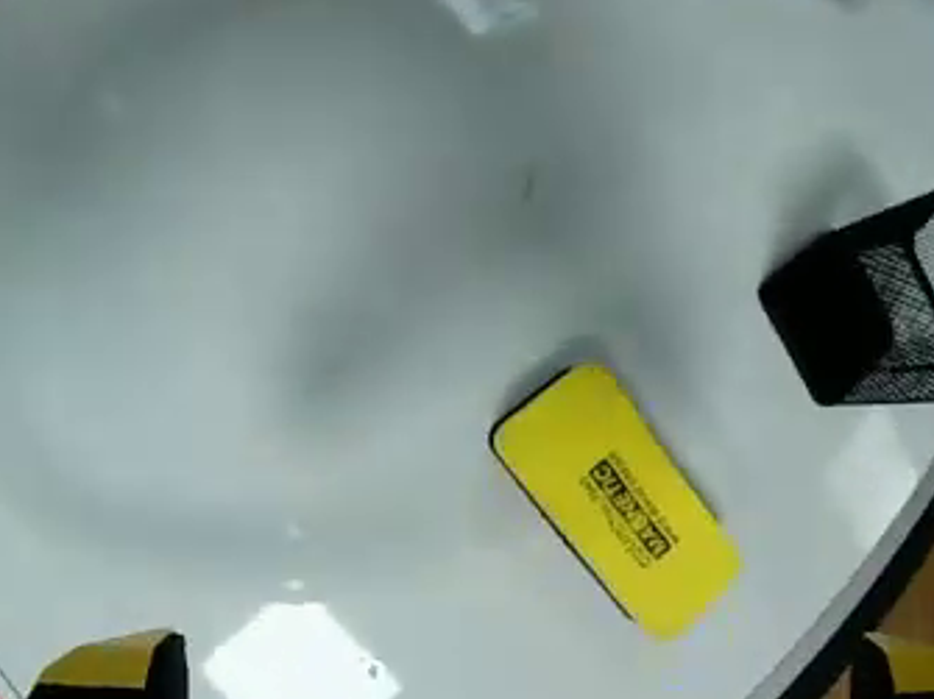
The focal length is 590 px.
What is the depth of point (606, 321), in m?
0.242
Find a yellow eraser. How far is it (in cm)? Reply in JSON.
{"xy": [575, 446], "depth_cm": 21.6}
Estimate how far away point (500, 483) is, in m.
0.228
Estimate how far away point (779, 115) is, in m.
0.272
